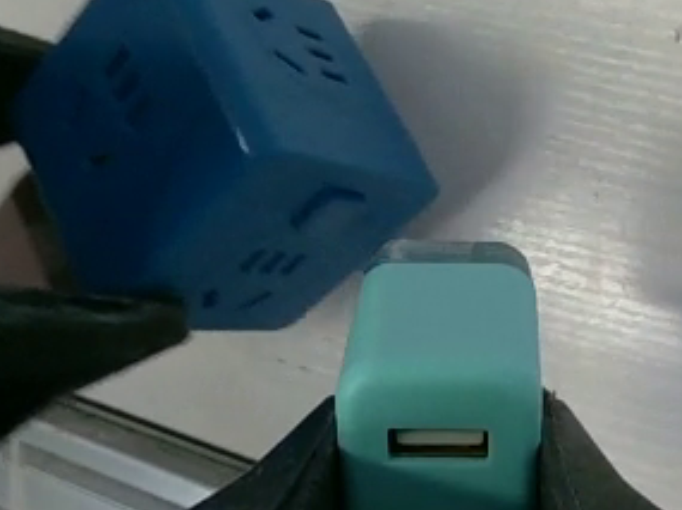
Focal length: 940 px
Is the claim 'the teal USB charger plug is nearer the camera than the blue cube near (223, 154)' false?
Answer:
no
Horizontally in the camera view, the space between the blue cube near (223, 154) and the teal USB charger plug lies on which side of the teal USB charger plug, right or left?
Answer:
left
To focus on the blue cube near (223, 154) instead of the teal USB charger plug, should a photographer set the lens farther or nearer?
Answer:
farther
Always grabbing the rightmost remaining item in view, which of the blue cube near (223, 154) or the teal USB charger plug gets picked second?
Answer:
the blue cube
